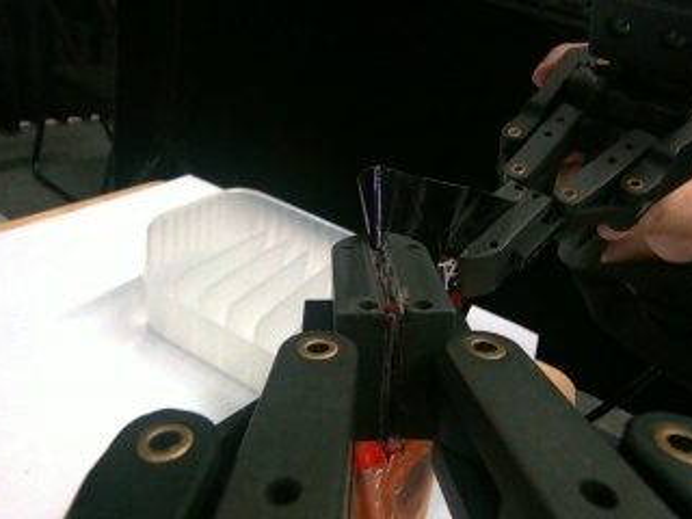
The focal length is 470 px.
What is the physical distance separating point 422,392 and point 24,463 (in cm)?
28.3

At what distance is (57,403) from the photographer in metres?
0.299

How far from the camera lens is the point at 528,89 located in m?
0.894

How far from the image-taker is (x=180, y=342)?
362 millimetres

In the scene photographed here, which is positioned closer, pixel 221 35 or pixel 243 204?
pixel 243 204

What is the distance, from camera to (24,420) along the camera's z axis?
0.282m

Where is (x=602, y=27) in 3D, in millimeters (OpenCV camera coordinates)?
(102, -93, 188)

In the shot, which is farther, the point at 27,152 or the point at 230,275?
the point at 27,152

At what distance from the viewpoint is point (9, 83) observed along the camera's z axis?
1904 millimetres

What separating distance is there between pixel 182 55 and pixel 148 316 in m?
1.035

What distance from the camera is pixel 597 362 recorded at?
1.103m

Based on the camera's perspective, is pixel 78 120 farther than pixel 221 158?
Yes

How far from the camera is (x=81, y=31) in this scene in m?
2.074

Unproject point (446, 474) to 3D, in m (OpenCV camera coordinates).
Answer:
(0.016, 0.035, 0.077)

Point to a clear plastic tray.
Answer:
(230,277)

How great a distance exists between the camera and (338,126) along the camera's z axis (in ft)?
3.563

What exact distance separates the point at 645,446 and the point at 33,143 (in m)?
2.419

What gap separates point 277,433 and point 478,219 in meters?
0.117
